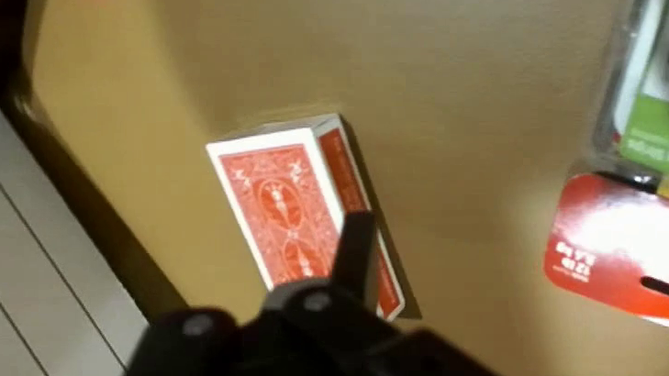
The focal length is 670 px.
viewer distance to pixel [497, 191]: 0.251 m
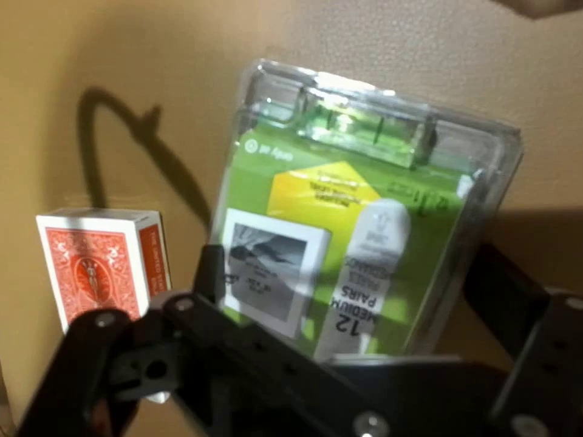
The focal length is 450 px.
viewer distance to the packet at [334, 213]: 0.150 m
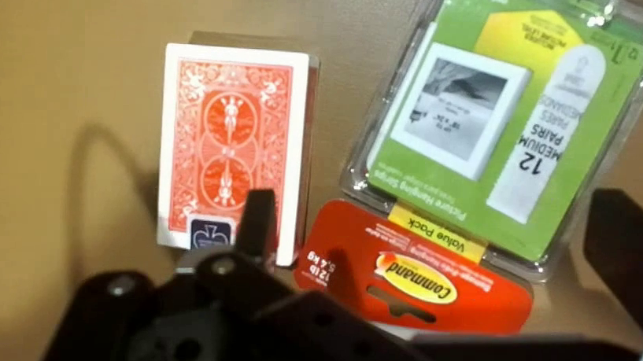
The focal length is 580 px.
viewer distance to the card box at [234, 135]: 0.253 m
